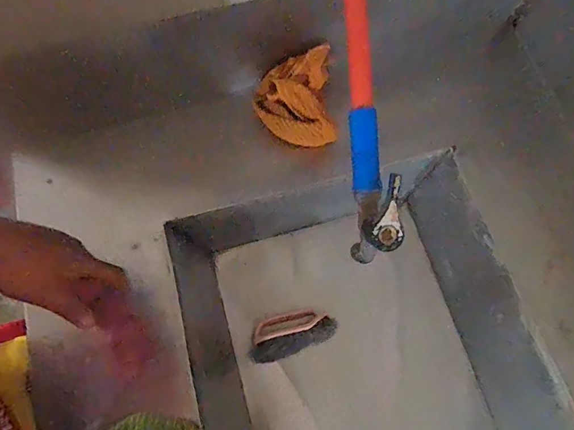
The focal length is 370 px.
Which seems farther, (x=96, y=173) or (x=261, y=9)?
(x=96, y=173)

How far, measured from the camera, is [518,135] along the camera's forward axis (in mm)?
619

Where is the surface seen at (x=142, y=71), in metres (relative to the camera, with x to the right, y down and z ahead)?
(-0.205, -0.204, 0.524)

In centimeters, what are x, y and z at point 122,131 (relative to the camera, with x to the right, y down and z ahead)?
(-25.7, -13.1, 57.6)

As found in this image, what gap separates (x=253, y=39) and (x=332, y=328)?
483 mm

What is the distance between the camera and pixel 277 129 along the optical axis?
0.591m

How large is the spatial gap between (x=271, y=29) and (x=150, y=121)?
0.233 m

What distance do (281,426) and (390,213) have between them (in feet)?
1.913

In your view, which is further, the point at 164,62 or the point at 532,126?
the point at 532,126

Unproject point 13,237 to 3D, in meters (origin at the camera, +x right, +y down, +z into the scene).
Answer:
(-0.309, 0.025, 0.419)

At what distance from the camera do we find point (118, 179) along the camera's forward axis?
60.9 centimetres

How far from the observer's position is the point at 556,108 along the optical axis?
1.913ft

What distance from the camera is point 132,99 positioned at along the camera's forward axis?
549 mm

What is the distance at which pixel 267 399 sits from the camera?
2.397 ft

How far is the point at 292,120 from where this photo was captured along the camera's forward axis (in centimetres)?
58.7

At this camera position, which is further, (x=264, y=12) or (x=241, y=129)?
(x=241, y=129)

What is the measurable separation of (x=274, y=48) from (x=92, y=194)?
1.234 ft

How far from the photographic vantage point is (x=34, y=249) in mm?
420

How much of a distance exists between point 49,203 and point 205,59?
33.4 centimetres

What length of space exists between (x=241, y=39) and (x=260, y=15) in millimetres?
44

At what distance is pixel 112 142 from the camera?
58.2 cm
